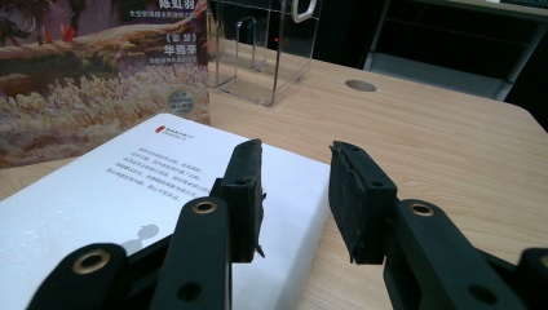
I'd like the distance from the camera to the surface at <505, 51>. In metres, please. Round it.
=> The surface at <505, 51> sits about 1.50 metres away.
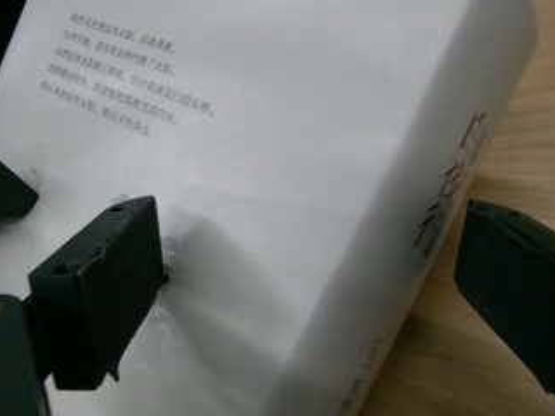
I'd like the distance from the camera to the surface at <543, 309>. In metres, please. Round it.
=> The surface at <543, 309> sits about 0.07 metres away.
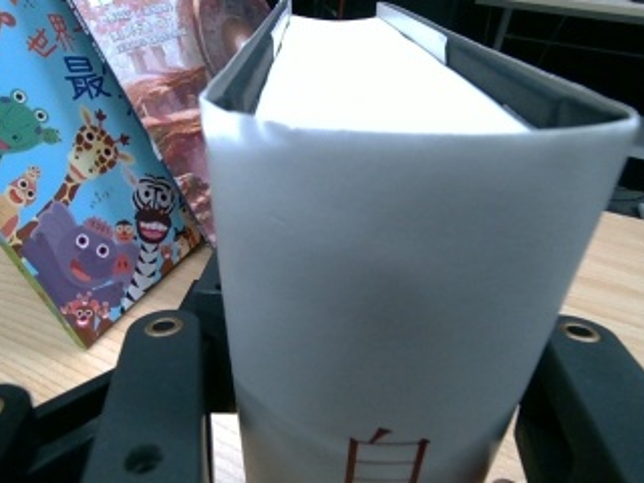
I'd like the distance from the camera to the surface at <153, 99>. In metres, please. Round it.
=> The surface at <153, 99> sits about 0.27 metres away.
